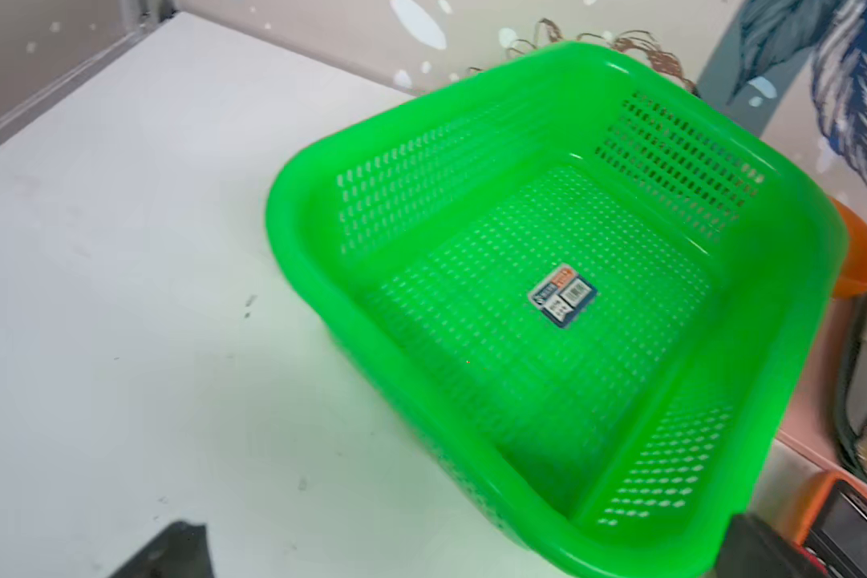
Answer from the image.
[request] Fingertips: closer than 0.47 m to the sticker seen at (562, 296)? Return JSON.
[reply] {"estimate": true}
